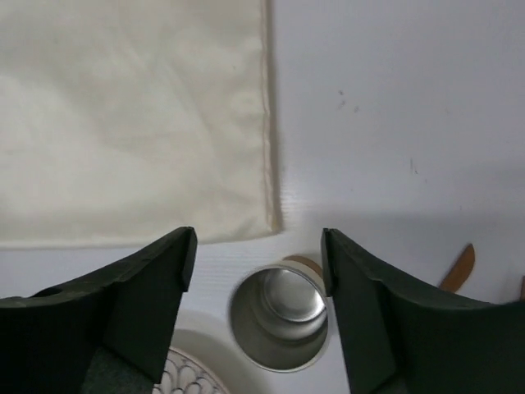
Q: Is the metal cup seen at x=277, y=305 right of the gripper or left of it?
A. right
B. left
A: A
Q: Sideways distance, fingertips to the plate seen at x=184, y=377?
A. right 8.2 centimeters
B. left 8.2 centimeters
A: B
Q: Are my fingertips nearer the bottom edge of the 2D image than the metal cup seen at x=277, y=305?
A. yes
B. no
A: B
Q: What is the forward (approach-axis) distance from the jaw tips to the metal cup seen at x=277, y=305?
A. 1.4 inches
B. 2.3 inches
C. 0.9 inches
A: A
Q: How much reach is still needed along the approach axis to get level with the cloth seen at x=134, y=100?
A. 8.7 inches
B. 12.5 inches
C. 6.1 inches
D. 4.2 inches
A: A
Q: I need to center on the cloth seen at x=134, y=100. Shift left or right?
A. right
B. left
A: B
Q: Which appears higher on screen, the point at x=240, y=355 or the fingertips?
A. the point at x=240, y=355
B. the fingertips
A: B
